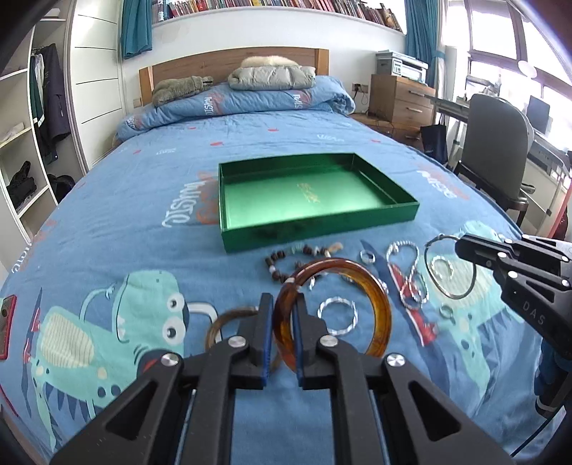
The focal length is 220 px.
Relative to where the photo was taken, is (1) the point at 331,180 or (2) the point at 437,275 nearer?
(2) the point at 437,275

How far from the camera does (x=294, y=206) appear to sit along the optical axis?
0.337m

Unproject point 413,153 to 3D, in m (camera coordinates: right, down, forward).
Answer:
(0.462, -0.307, 0.633)

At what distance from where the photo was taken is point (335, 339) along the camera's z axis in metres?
0.079

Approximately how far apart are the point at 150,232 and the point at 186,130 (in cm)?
83.6

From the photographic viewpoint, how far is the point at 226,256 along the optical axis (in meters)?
0.263

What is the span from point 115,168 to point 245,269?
0.694 meters

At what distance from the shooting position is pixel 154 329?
0.621 ft

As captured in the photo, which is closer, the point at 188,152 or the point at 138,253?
the point at 138,253

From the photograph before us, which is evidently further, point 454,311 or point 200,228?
point 200,228

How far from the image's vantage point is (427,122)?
1466mm

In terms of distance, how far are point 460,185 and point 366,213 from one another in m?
0.449

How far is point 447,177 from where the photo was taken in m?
0.489

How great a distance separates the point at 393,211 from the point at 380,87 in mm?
1877

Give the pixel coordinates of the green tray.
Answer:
[321, 233]

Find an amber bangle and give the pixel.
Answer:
(378, 307)

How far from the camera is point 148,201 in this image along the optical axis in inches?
14.52

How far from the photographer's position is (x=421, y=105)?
1.350 m

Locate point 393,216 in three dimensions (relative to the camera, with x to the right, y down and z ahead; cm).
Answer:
(16.5, -3.7, 29.7)
